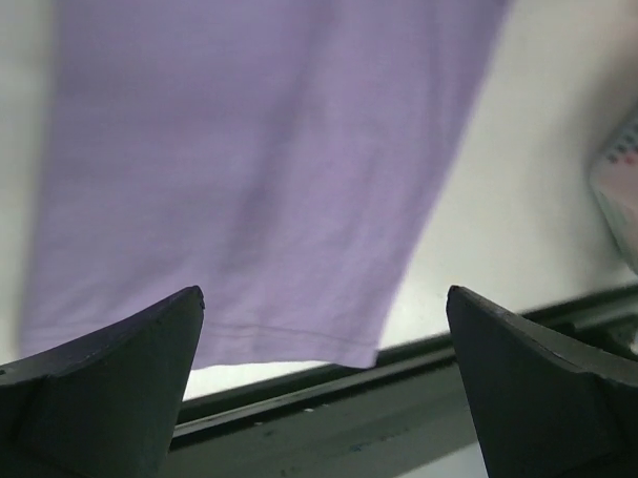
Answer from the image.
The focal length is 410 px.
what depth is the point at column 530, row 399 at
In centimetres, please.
8.6
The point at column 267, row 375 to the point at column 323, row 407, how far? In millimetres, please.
66
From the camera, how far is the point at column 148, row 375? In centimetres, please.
10.4
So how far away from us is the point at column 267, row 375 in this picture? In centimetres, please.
28.9
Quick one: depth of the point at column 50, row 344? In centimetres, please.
20.9
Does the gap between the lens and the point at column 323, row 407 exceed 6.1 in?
yes
